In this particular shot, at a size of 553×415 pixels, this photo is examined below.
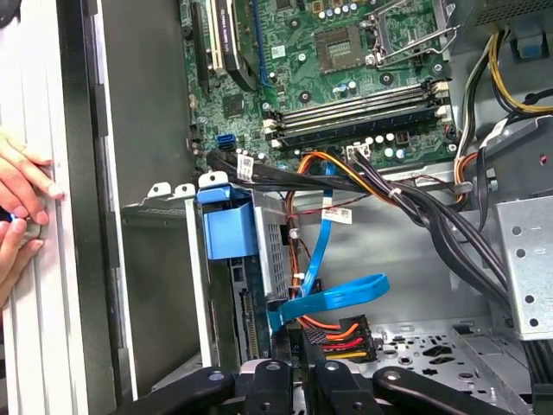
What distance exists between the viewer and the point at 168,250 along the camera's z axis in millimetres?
281

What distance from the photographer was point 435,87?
28.5cm

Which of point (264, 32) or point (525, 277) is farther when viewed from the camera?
point (264, 32)

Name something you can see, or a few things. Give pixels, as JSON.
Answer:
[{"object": "cables", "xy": [348, 332]}]

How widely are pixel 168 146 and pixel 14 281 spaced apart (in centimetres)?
29.0

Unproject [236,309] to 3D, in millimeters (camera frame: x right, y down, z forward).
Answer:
(-22, 54, 191)

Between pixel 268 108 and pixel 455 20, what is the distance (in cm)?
17.3

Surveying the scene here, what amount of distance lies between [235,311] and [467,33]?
0.283 meters

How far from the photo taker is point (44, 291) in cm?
41.3

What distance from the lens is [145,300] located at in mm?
239

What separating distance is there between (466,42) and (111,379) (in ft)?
1.182

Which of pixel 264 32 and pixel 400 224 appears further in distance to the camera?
pixel 264 32

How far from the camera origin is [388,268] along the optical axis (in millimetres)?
320

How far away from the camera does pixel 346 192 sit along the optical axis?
0.921ft

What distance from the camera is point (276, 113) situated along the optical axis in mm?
321

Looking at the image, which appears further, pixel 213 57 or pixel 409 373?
pixel 213 57

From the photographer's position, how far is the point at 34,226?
41.0 centimetres

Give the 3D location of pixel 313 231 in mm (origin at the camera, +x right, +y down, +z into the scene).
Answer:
(38, 18, 338)
